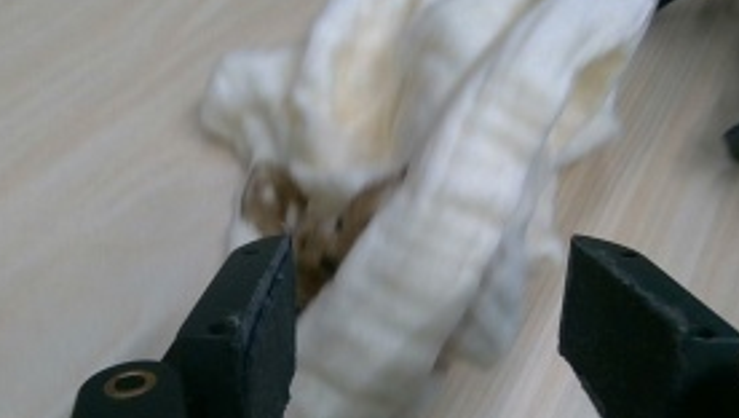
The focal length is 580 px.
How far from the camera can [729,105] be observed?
0.750 feet

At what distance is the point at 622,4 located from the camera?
14.3 centimetres

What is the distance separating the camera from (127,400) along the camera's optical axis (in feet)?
0.21

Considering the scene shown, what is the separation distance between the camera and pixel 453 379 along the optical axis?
0.15 metres

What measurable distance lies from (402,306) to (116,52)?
135 millimetres

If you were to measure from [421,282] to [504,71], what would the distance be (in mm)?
49

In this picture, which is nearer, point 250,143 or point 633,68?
point 250,143

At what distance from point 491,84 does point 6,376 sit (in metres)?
0.13

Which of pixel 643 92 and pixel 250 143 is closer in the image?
pixel 250 143

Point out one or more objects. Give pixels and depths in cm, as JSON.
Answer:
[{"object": "cloth", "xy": [443, 151], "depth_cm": 12.6}]

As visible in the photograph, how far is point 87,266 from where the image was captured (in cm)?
15.3

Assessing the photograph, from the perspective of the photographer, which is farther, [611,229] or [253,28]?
[253,28]

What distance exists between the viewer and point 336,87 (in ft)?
0.53

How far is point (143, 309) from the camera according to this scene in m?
0.15

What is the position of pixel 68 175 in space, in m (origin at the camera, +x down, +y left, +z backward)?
(-0.009, 0.085, -0.166)

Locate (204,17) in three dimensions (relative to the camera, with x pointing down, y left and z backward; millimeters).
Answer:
(-67, 58, -209)

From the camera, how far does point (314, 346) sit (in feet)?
0.39

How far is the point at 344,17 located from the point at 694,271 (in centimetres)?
13.4
